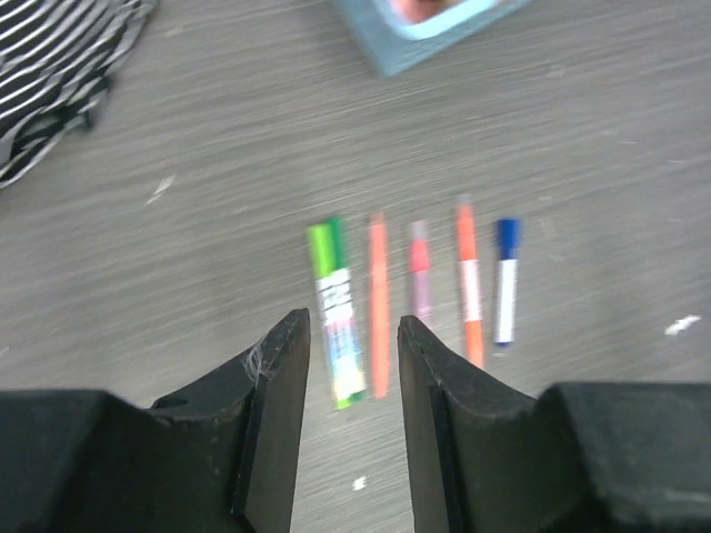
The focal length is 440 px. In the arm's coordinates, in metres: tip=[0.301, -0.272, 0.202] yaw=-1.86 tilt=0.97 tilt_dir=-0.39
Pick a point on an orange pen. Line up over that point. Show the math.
Orange pen: pixel (379, 241)
Spot straight below the gripper: (316, 310)
Offset right in the image ≈ 0.047 m
Offset up in the image ≈ 0.054 m
Image right, in the arm's axes = (cos(yaw), sin(yaw)) = (cos(-1.86), sin(-1.86)) = (-0.285, -0.958)
Image up, in the arm's axes = (-sin(yaw), cos(yaw)) = (0.958, -0.285)
Move = offset right × image right + offset up × image up = 0.047 × (-0.285, -0.958) + 0.054 × (0.958, -0.285) = (0.038, -0.060) m
Goal = tip + move = (0.301, -0.272) + (0.038, -0.060) = (0.339, -0.332) m
Distance to move = √(0.038² + (-0.060)²) = 0.071 m
Already lined up (within 0.02 m)? 0.071 ≥ 0.02, so no
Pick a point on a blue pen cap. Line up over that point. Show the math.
Blue pen cap: pixel (509, 227)
Spot straight below the gripper: (316, 310)
Offset right in the image ≈ 0.155 m
Offset up in the image ≈ 0.069 m
Image right, in the arm's axes = (cos(yaw), sin(yaw)) = (cos(-1.86), sin(-1.86)) = (-0.285, -0.958)
Image up, in the arm's axes = (-sin(yaw), cos(yaw)) = (0.958, -0.285)
Move = offset right × image right + offset up × image up = 0.155 × (-0.285, -0.958) + 0.069 × (0.958, -0.285) = (0.022, -0.168) m
Goal = tip + move = (0.301, -0.272) + (0.022, -0.168) = (0.323, -0.440) m
Distance to move = √(0.022² + (-0.168)²) = 0.169 m
Already lined up (within 0.02 m)? 0.169 ≥ 0.02, so no
